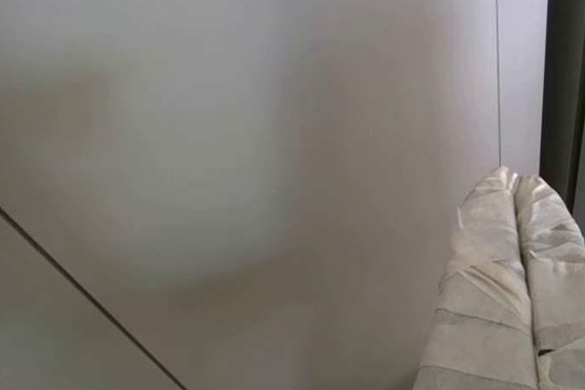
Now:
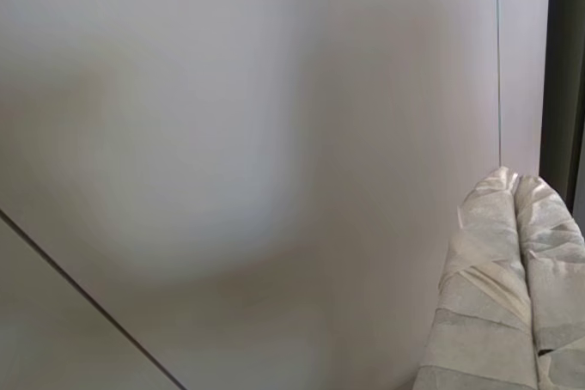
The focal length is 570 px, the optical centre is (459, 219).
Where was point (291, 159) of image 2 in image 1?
[292, 161]
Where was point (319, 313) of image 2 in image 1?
[320, 314]
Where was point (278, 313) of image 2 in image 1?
[279, 315]
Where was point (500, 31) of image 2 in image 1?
[499, 33]
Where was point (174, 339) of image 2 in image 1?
[176, 341]
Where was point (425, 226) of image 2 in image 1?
[426, 227]
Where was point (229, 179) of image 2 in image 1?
[231, 181]
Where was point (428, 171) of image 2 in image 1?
[428, 173]
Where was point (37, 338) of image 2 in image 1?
[40, 340]
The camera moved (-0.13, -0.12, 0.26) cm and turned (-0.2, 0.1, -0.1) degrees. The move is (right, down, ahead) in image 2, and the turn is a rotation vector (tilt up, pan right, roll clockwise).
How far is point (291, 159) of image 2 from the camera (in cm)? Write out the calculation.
In image 1: (292, 161)
Lens distortion: small
With the camera's turn undone = (292, 161) rotated by (0.2, -0.1, 0.1) degrees = (291, 159)
Shift in x = 291 - 291 = 0 px, too small to triangulate
Depth by eye ≈ 53.8 cm
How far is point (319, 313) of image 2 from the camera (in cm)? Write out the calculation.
In image 1: (320, 314)
Lens distortion: small
With the camera's turn undone = (320, 314) rotated by (0.2, -0.1, 0.1) degrees = (319, 312)
Shift in y = 312 - 313 = -1 px, too small to triangulate
Depth by eye ≈ 71.2 cm
